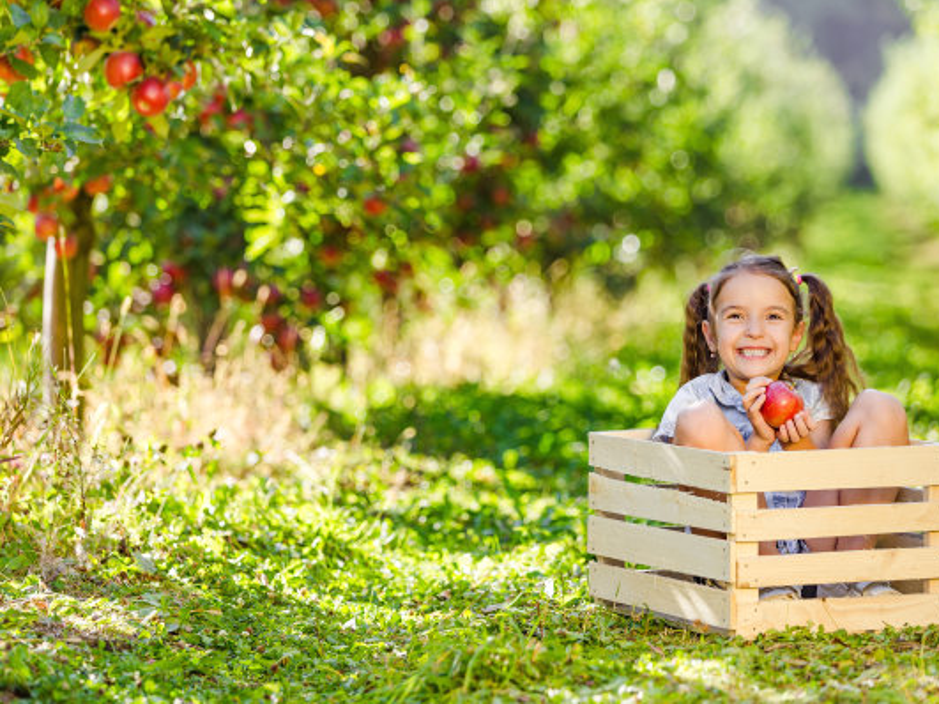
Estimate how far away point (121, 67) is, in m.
8.82
